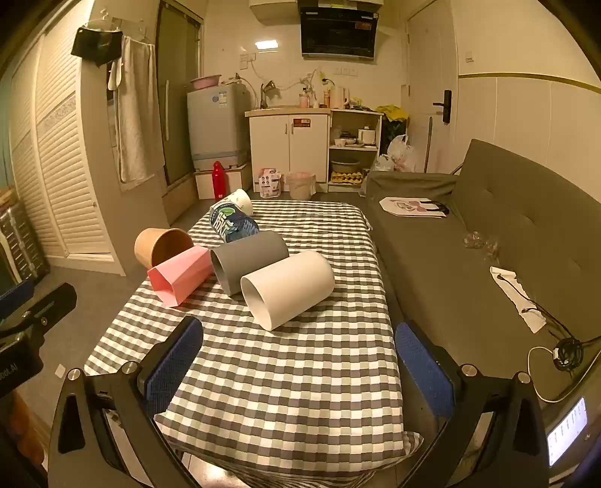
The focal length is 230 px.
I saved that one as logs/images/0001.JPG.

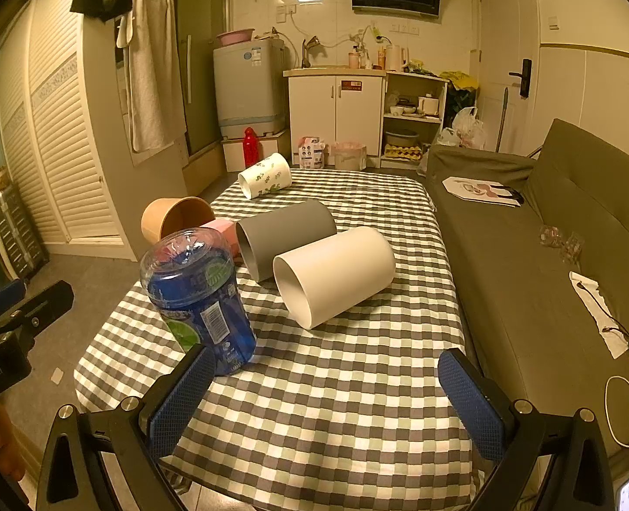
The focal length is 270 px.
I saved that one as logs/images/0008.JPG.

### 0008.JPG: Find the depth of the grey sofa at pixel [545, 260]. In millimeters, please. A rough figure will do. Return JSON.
{"result_mm": 607}

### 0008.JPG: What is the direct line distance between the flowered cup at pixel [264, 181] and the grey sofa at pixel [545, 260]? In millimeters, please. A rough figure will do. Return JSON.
{"result_mm": 831}

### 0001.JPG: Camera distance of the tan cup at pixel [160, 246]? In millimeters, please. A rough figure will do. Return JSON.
{"result_mm": 324}

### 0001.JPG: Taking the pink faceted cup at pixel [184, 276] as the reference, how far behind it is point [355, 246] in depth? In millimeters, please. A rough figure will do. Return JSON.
{"result_mm": 142}

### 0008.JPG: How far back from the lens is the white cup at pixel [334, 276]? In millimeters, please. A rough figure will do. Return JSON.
{"result_mm": 218}

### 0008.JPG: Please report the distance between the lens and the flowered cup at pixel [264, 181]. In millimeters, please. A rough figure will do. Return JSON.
{"result_mm": 453}

